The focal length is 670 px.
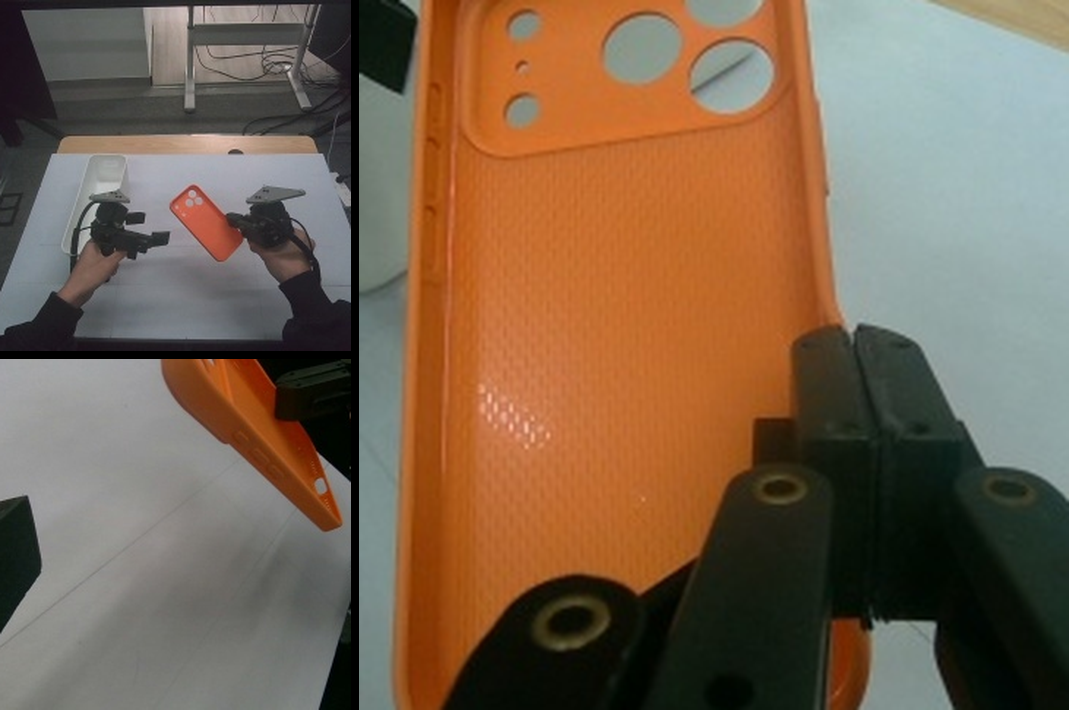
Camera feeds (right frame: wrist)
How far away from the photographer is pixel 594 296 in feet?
0.391

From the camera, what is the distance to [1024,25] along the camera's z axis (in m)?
0.405

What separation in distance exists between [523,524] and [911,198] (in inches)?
10.12

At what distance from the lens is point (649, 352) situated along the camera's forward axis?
0.113 m

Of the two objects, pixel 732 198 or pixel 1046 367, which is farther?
pixel 1046 367

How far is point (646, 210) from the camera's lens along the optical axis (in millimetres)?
123

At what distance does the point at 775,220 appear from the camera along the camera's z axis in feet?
0.386

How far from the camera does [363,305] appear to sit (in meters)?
0.327

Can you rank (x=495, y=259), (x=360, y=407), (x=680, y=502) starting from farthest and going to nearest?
(x=360, y=407) > (x=495, y=259) > (x=680, y=502)

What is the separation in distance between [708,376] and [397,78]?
0.541ft

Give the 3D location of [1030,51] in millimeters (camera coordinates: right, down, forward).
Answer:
(179, -172, 358)

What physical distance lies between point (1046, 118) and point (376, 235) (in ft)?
1.068

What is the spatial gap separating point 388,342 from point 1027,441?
27.1 centimetres

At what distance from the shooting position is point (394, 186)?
29.9 cm

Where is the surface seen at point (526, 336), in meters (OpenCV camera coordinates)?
(-0.032, -0.003, 0.119)

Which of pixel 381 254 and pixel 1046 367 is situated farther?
pixel 381 254

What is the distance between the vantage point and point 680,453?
10.6 cm

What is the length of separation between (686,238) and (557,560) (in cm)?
5.7

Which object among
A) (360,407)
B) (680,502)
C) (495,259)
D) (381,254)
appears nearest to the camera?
(680,502)

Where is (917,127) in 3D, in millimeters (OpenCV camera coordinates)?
(106, -119, 337)

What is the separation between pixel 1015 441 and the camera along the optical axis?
234mm

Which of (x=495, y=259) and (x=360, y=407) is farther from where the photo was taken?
(x=360, y=407)

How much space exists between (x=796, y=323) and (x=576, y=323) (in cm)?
3.8
